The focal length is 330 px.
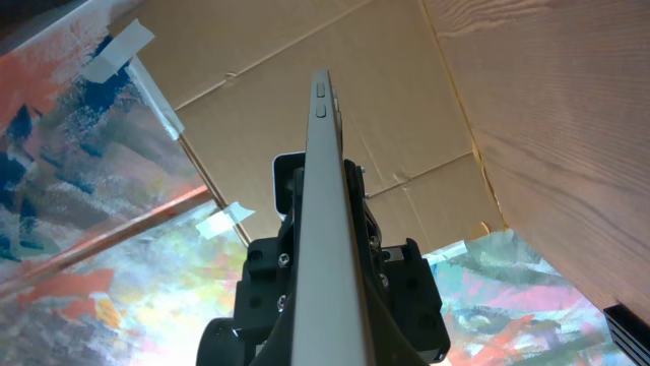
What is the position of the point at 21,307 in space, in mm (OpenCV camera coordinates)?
(-890, 374, 970)

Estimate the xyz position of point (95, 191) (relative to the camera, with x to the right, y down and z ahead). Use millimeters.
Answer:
(-570, 26, 824)

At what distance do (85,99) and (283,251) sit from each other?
0.818 meters

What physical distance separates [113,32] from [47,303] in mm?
813

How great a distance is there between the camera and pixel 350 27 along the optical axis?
0.654 meters

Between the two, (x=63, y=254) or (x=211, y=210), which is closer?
(x=211, y=210)

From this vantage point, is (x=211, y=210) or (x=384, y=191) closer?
(x=384, y=191)

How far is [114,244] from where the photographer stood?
875 millimetres

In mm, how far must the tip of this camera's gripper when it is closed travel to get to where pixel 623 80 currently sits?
308

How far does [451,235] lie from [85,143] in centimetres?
90.5

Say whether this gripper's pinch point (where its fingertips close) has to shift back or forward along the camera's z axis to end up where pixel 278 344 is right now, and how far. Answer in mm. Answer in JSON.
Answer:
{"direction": "back", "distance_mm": 30}

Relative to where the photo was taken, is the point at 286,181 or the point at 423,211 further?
the point at 423,211

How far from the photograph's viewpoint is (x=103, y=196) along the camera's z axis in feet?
2.719

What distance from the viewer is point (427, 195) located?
0.763m

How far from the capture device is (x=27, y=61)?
0.730 m

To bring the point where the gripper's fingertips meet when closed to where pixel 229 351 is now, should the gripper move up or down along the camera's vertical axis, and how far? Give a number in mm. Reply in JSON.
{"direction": "down", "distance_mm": 74}

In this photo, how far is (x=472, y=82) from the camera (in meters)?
0.567

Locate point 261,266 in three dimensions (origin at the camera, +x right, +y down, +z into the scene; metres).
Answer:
(-0.030, 0.043, 0.166)

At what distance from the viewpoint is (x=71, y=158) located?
2.616 ft

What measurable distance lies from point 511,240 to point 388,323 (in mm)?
884

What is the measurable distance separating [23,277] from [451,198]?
3.891 feet

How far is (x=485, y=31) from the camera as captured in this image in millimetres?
436

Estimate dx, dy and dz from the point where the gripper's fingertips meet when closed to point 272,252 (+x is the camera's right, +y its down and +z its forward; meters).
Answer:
(-0.025, 0.001, 0.072)

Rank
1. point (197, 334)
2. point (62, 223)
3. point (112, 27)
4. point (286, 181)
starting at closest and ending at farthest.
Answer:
point (286, 181) < point (112, 27) < point (62, 223) < point (197, 334)

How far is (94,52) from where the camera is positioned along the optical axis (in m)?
0.710

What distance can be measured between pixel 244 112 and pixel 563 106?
575mm

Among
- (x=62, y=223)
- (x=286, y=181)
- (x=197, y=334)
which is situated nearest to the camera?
(x=286, y=181)
